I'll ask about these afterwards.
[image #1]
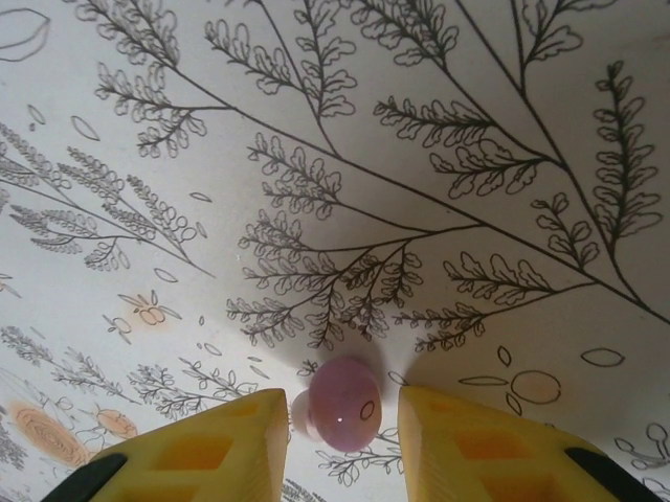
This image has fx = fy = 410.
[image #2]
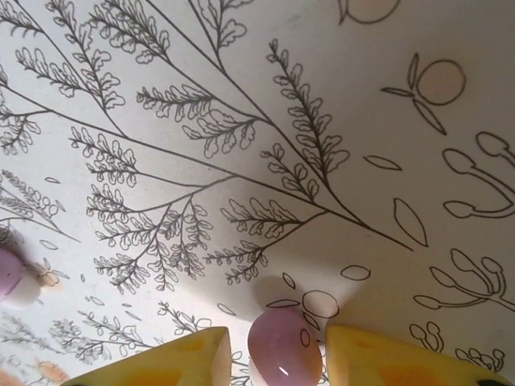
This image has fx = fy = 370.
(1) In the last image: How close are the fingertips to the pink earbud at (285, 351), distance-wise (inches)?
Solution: approx. 0.3 inches
